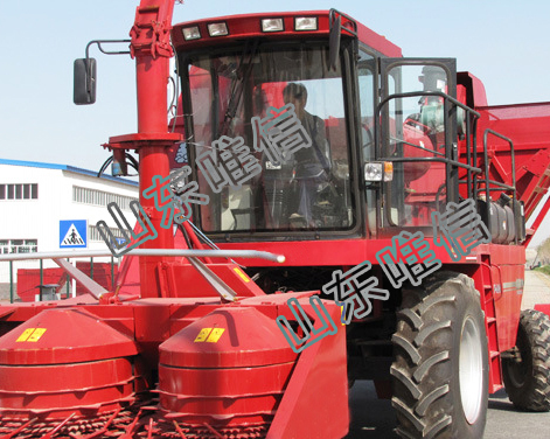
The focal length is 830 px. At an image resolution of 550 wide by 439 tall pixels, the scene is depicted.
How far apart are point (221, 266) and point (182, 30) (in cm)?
211

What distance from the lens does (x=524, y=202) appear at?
10.2 metres

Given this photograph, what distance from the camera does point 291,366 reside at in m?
4.80

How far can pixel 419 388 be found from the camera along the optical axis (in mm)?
5519

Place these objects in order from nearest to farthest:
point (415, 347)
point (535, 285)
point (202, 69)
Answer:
point (415, 347), point (202, 69), point (535, 285)

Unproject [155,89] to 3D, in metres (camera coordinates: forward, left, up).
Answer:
(5.97, 0.86, 0.94)

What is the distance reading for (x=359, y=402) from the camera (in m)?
9.33

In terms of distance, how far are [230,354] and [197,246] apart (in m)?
1.45

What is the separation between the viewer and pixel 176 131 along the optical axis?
6.76 meters

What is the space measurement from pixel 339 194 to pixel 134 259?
208cm

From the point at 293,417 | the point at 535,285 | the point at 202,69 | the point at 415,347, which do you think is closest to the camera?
the point at 293,417

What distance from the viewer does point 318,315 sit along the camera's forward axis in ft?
16.6

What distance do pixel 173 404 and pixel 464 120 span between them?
4.04 meters

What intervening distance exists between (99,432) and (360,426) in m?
3.63

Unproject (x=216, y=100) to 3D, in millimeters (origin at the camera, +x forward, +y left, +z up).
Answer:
(6705, 472, 959)

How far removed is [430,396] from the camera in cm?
550

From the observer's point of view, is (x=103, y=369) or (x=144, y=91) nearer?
(x=103, y=369)

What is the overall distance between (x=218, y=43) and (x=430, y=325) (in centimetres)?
275

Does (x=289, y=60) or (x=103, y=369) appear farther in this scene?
(x=289, y=60)

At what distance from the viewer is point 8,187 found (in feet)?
160

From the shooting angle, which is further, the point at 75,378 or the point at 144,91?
the point at 144,91

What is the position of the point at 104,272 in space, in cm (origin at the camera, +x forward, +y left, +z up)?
(2086, 426, -133)

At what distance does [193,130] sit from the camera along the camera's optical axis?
22.5 ft
